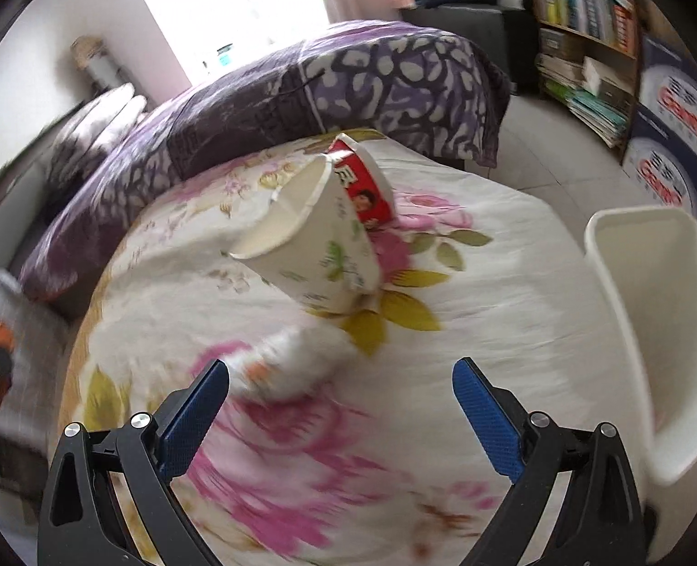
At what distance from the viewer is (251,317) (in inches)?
7.94

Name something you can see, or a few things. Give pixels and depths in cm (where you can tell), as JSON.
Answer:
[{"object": "bin", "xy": [638, 306]}, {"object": "cups", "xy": [323, 242], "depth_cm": 13.4}, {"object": "tissue wad", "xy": [292, 365], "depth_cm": 14.4}]

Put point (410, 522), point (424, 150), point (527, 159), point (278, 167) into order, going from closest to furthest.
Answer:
point (410, 522) → point (278, 167) → point (424, 150) → point (527, 159)

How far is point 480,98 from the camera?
12.80 inches

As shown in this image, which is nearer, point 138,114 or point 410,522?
point 410,522

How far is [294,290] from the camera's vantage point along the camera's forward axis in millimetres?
147

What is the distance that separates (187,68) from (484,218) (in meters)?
2.688

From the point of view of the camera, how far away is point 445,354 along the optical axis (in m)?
0.150

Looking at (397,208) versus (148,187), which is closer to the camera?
(397,208)

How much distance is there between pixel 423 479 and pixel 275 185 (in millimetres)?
287

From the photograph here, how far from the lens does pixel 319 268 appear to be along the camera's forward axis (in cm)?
13.6

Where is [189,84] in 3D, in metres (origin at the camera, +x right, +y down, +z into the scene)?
(-1.351, -1.724, 1.680)

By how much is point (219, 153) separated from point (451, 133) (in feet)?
1.174

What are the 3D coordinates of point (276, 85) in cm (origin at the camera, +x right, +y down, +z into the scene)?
(-10.7, -29.8, 33.7)

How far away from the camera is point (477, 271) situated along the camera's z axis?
0.171m

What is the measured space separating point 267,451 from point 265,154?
0.354 meters

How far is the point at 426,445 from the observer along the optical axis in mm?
125

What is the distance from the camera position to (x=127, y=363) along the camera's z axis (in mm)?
212
